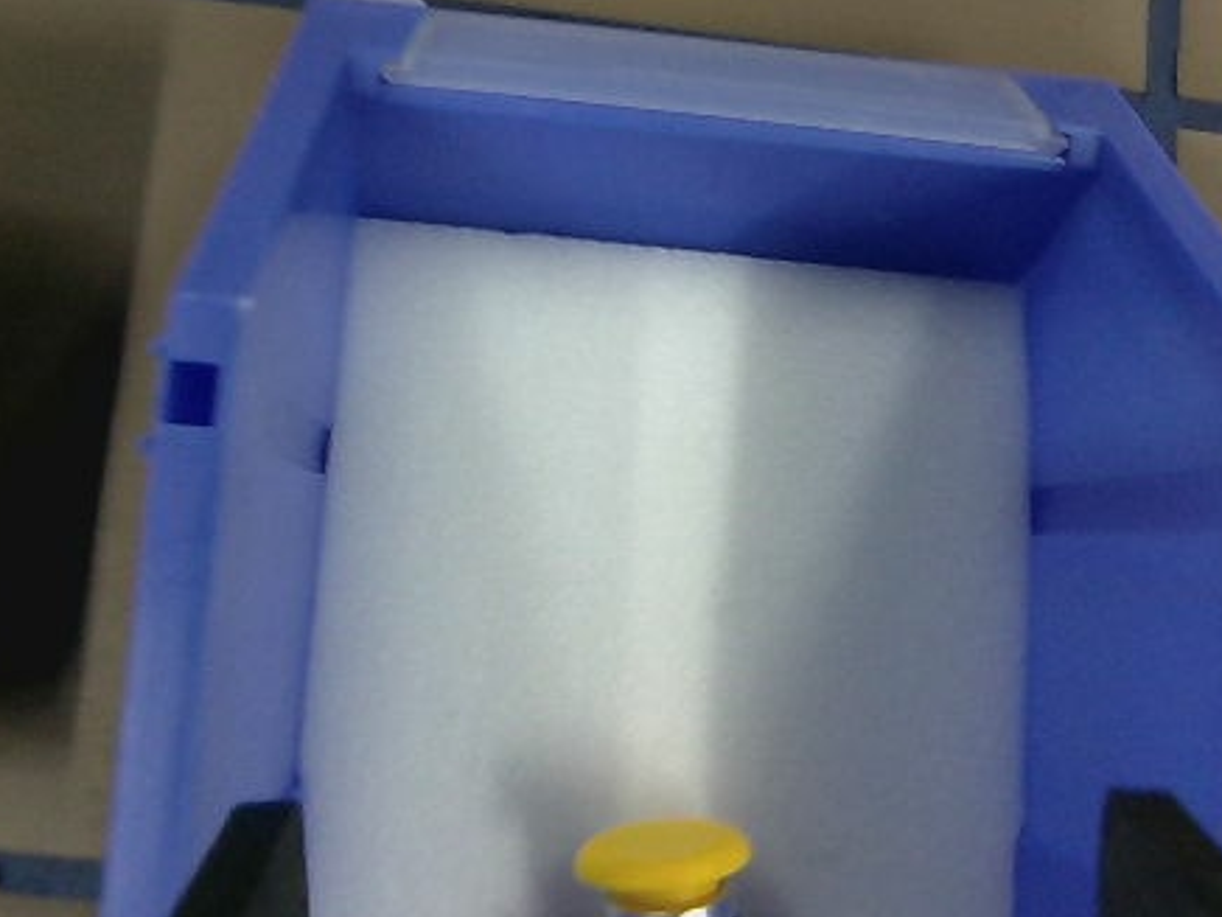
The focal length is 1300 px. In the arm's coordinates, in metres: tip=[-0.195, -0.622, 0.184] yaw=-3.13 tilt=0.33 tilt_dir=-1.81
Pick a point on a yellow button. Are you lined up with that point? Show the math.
Yellow button: pixel (665, 862)
Going straight down, the gripper lands at: (601, 734)
Offset right in the picture ≈ 0.012 m
Offset up in the picture ≈ -0.025 m
Picture right, in the arm's axes = (cos(yaw), sin(yaw)) = (cos(-3.13), sin(-3.13)) = (-1.000, -0.012)
Picture up, in the arm's axes = (-sin(yaw), cos(yaw)) = (0.012, -1.000)
Move = offset right × picture right + offset up × picture up = 0.012 × (-1.000, -0.012) + (-0.025) × (0.012, -1.000) = (-0.012, 0.025) m
New position = tip + move = (-0.195, -0.622) + (-0.012, 0.025) = (-0.207, -0.597) m
Distance to move = √((-0.012)² + 0.025²) = 0.028 m
Lined up (within 0.02 m)? 0.028 ≥ 0.02, so no
